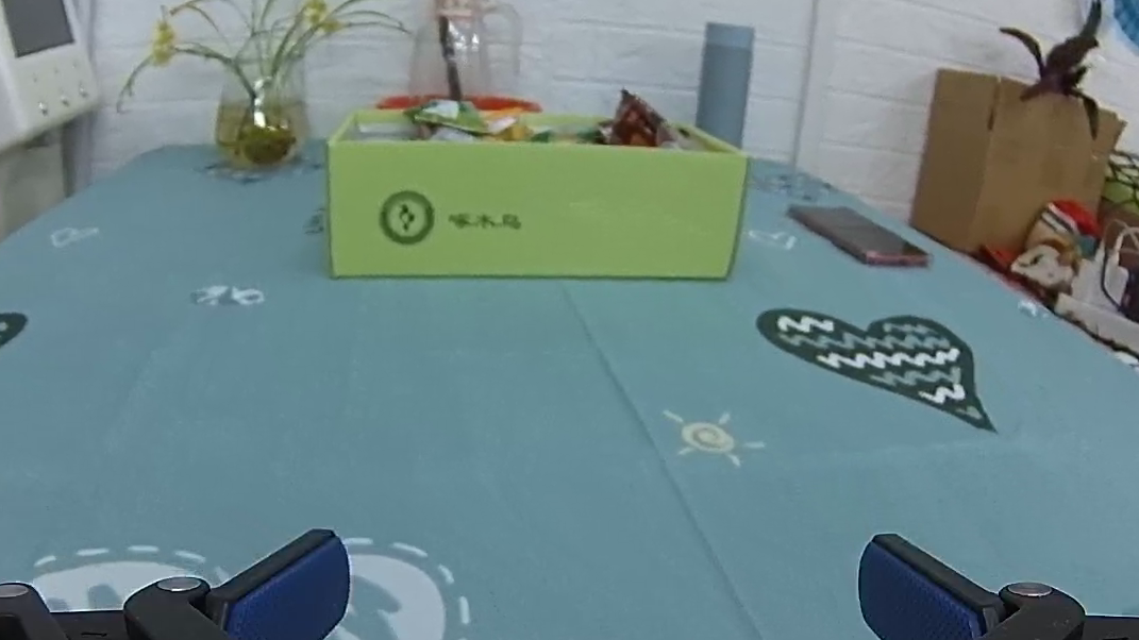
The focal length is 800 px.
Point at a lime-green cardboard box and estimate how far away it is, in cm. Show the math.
Location: (408, 205)
Edges: (329, 193), (743, 194)
Apparent size = √((743 - 329)² + (194 - 193)²) = 414 px
True size ≈ 27.7 cm
Distance = focal length × true size / apparent size = 800 × 27.7 / 414 = 53.5 cm
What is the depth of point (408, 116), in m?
0.59
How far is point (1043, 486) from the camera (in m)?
0.34
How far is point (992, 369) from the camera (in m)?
0.47
